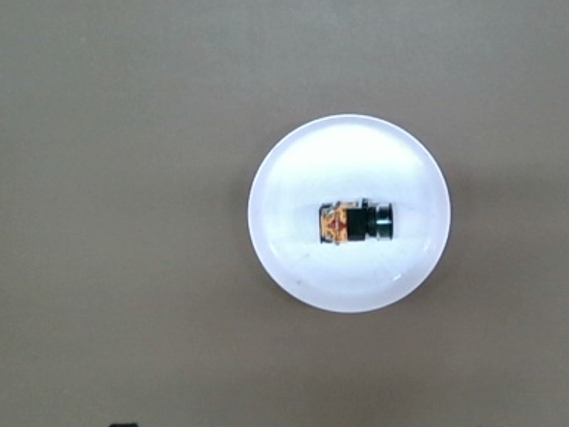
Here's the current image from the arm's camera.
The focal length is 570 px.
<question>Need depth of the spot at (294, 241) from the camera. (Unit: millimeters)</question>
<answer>550 mm.</answer>
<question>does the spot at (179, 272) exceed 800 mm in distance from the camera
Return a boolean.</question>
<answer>False</answer>
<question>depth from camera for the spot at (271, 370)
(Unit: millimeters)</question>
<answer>578 mm.</answer>
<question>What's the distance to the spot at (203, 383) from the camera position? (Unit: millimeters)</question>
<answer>589 mm.</answer>
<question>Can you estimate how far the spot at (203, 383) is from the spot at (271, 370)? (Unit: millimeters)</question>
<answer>72 mm.</answer>
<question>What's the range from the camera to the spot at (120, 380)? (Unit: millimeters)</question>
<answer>599 mm.</answer>
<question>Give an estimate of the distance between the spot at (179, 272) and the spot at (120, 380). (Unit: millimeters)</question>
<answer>134 mm.</answer>
